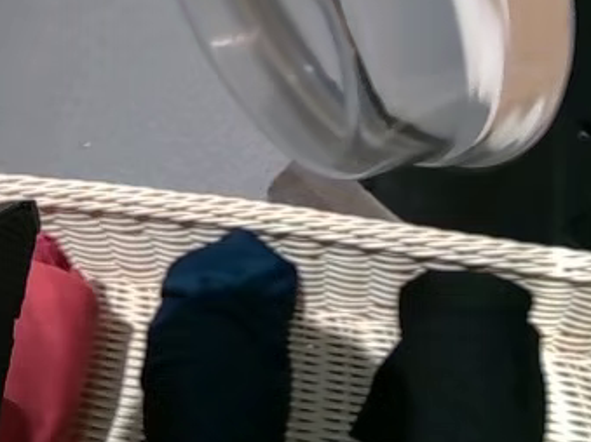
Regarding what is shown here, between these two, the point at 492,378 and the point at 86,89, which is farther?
the point at 86,89

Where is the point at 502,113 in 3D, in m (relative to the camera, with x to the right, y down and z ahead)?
(0.107, -0.056, 0.354)

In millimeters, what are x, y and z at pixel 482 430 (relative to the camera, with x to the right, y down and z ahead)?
(81, 91, 310)

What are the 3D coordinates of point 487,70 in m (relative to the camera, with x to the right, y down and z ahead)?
(0.094, -0.074, 0.332)

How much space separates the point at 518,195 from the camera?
403 millimetres

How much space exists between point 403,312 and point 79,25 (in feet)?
3.010

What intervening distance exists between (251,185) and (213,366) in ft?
1.794

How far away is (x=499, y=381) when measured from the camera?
1.056 ft

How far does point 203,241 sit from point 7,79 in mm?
809

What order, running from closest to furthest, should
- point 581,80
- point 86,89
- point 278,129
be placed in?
point 581,80
point 278,129
point 86,89

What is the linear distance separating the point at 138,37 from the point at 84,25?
4.29 inches

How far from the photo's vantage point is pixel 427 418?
12.50 inches

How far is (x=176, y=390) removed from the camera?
0.325m

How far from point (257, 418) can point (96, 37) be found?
895 millimetres

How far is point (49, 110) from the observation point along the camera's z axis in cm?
98.4

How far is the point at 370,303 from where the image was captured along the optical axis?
1.289 feet

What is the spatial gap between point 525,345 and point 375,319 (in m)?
0.090

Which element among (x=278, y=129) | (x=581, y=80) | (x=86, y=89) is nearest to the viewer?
(x=581, y=80)

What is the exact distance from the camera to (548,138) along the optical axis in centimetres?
35.7

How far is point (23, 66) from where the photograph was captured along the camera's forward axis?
1.050 metres

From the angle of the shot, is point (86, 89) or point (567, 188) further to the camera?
point (86, 89)

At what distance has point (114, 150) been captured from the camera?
92.3 cm
